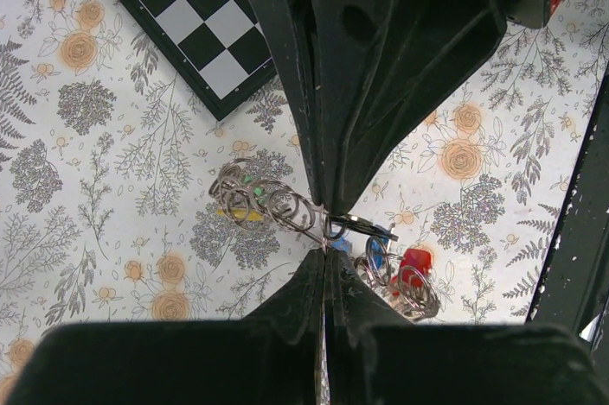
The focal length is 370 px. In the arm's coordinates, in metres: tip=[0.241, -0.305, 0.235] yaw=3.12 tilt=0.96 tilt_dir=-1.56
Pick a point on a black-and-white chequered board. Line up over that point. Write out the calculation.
Black-and-white chequered board: pixel (205, 32)
Where the gripper would land: (341, 250)
Gap right in the image ≈ -0.134 m
Gap up in the image ≈ 0.212 m
Image right, in the arm's axes = (cos(yaw), sin(yaw)) = (cos(3.12), sin(3.12)) = (-1.000, 0.022)
Image up, in the arm's axes = (-sin(yaw), cos(yaw)) = (-0.022, -1.000)
Move = gap right * image right + gap up * image up = -0.134 * (-1.000, 0.022) + 0.212 * (-0.022, -1.000) = (0.129, -0.215) m
Target = tip + move = (0.241, -0.305) + (0.129, -0.215) = (0.370, -0.520) m
Length of the move = sqrt(0.129^2 + (-0.215)^2) = 0.251 m
Lined up to begin with (within 0.02 m)? 0.251 >= 0.02, so no
